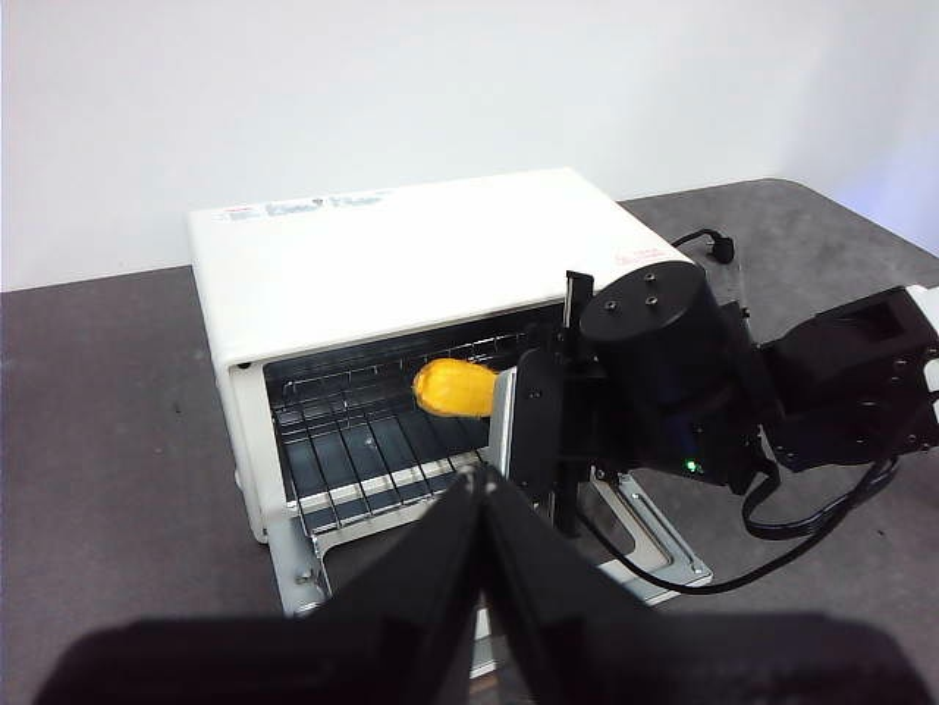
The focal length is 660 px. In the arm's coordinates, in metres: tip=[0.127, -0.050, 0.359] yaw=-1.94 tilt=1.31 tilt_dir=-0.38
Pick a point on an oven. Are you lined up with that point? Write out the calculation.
Oven: pixel (411, 248)
Going straight down, the gripper lands: below the picture
Offset right in the picture ≈ -0.047 m
Offset up in the picture ≈ 0.374 m
Picture right, in the arm's axes = (cos(yaw), sin(yaw)) = (cos(-1.94), sin(-1.94)) = (-0.361, -0.933)
Picture up, in the arm's axes = (-sin(yaw), cos(yaw)) = (0.933, -0.361)
Move = offset right × picture right + offset up × picture up = -0.047 × (-0.361, -0.933) + 0.374 × (0.933, -0.361) = (0.366, -0.091) m
Target = tip + move = (0.127, -0.050) + (0.366, -0.091) = (0.493, -0.141) m
Length of the move = √(0.366² + (-0.091)²) = 0.377 m
Lined up (within 0.02 m)? 0.377 ≥ 0.02, so no
